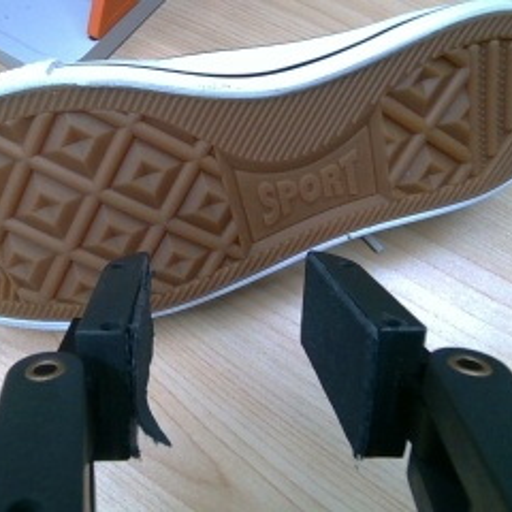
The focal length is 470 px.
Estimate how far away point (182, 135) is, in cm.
14.4
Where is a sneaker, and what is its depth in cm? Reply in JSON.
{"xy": [222, 161], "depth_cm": 15.0}
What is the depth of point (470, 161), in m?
0.164
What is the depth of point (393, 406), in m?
0.075
